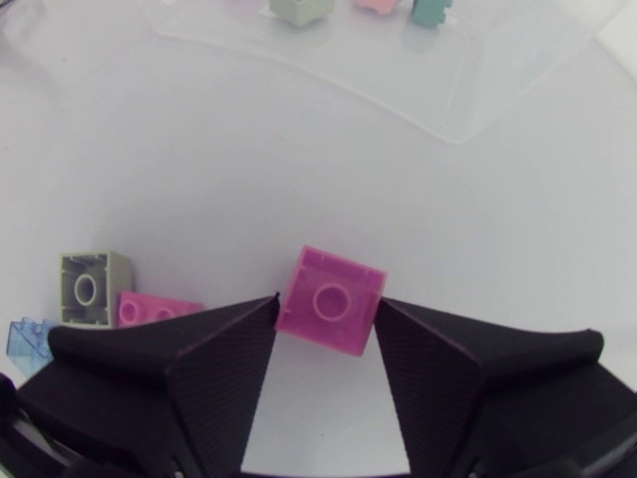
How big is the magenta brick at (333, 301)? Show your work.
Real span ~ 3.7 cm
Edge pixels: (289, 287), (375, 315)
Span in pixels = sqrt((375 - 289)**2 + (315 - 287)**2) = 90 px
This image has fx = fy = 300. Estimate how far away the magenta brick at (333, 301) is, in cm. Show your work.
Depth = focal length * real span / span in pixels = 300 * 3.7 / 90 = 12.3 cm
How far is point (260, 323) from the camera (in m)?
0.10
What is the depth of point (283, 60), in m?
0.16
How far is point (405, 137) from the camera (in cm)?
14.9
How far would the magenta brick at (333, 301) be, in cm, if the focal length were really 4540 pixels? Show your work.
Depth = focal length * real span / span in pixels = 4540 * 3.7 / 90 = 186.6 cm
